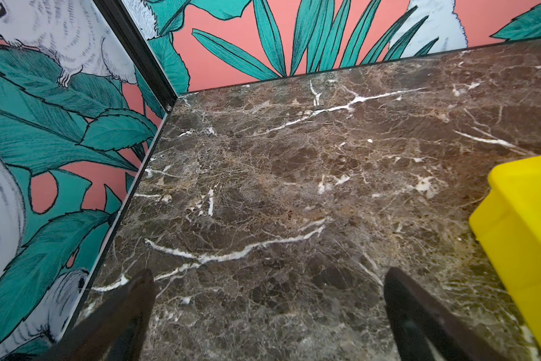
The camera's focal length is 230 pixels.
The sideways correction needed to align the end effector with the yellow bin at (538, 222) is 18.4cm to the right.
Ignoring sideways offset, the yellow bin is ahead of the fingertips along the approach axis by 5.6cm.
